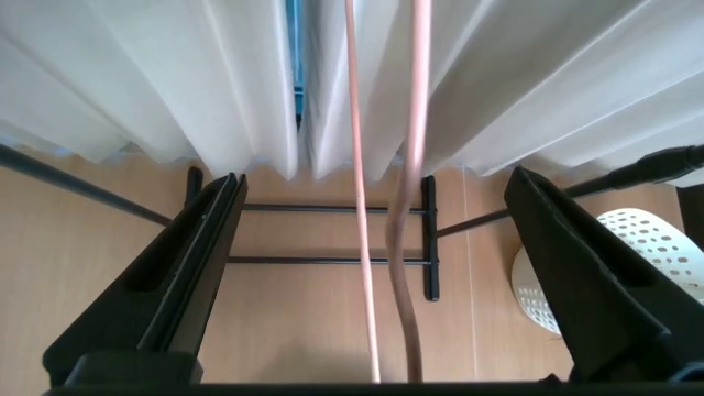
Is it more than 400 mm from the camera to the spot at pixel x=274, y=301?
Yep
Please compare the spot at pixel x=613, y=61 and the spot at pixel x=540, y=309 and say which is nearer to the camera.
The spot at pixel x=613, y=61
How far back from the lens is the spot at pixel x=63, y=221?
1027 mm
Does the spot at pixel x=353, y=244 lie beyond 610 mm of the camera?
Yep
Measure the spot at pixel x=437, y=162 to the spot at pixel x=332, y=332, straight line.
589 mm
